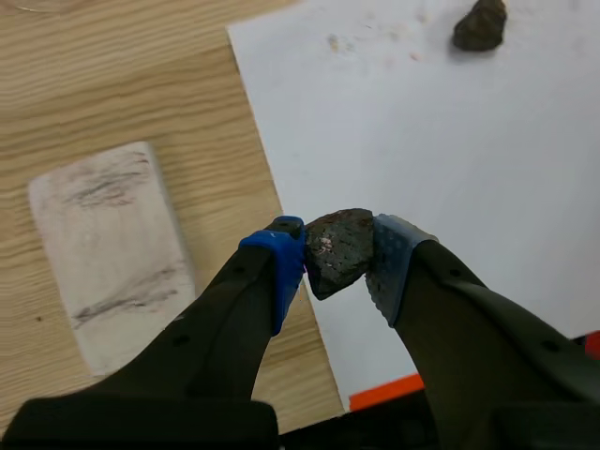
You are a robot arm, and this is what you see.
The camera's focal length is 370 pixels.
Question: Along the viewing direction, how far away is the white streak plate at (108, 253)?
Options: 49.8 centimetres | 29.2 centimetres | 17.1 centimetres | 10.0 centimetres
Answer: 17.1 centimetres

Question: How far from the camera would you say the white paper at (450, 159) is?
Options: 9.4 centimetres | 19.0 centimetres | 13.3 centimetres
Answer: 19.0 centimetres

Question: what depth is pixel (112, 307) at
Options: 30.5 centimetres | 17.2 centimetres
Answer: 17.2 centimetres

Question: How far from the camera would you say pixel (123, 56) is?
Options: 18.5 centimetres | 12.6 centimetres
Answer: 18.5 centimetres

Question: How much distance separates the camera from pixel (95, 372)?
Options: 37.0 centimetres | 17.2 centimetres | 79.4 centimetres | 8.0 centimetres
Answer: 17.2 centimetres

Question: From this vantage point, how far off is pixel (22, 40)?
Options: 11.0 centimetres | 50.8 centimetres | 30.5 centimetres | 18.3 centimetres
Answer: 18.3 centimetres

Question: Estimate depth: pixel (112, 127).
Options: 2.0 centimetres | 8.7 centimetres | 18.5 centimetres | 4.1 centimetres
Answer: 18.5 centimetres

